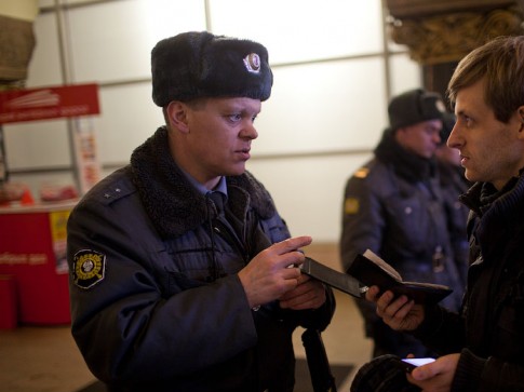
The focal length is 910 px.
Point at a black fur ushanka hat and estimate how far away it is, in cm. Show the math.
Position in the image: (209, 68)
Edge pixels: (151, 68), (270, 68)
Size in pixels = 270 - 151 = 119 px
Actual size ≈ 26.7 cm
Depth = focal length · actual size / size in pixels = 910 · 26.7 / 119 = 204.2 cm
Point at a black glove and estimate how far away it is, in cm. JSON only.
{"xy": [384, 390], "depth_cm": 187.2}
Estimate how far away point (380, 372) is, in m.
1.91
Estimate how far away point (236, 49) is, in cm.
206.1
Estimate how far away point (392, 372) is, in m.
1.89
